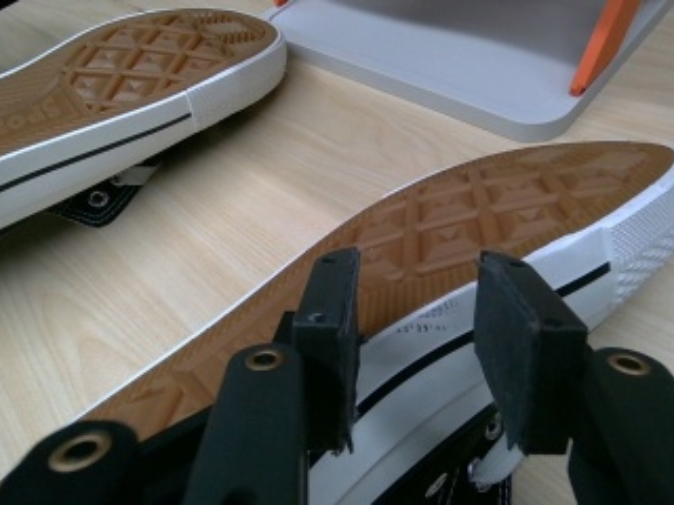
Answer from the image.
Taking depth into account, what's the distance between the spot at x=45, y=276 and the spot at x=599, y=24, in cm?
30.5 cm
So how far away from us is the spot at x=664, y=318 in this picture, in cm?
15.9 cm
What's the camera's distance to the spot at x=217, y=53, in cm?
25.6 cm
the camera and the spot at x=672, y=74 more than 50 cm apart? (yes/no)
no
